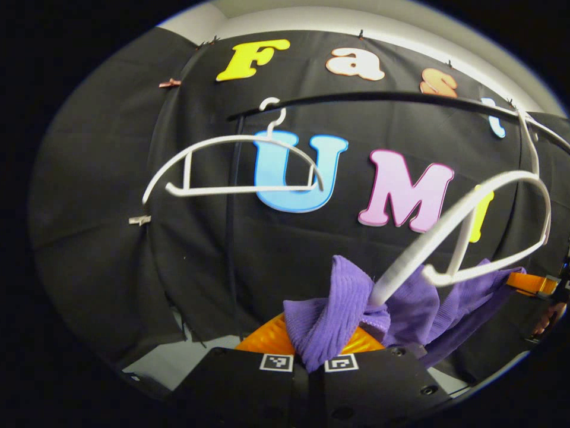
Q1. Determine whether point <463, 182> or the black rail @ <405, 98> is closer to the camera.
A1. the black rail @ <405, 98>

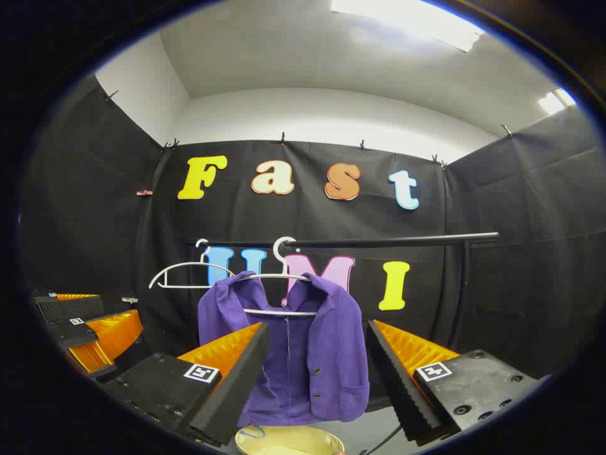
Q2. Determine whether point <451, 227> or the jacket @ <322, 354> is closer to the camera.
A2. the jacket @ <322, 354>

